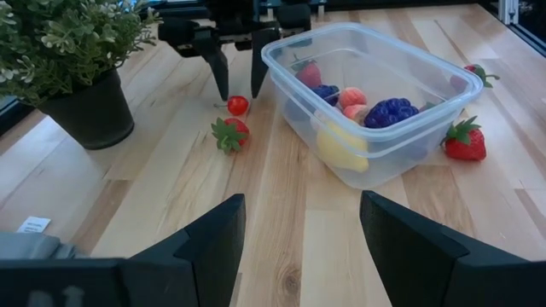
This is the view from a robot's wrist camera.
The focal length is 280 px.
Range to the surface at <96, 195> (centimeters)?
Roughly 27.3 centimeters from the viewpoint.
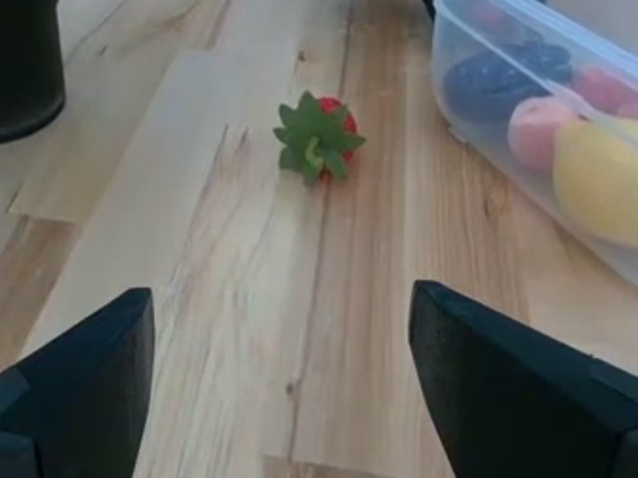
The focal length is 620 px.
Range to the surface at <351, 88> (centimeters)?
Roughly 33.1 centimeters from the viewpoint.
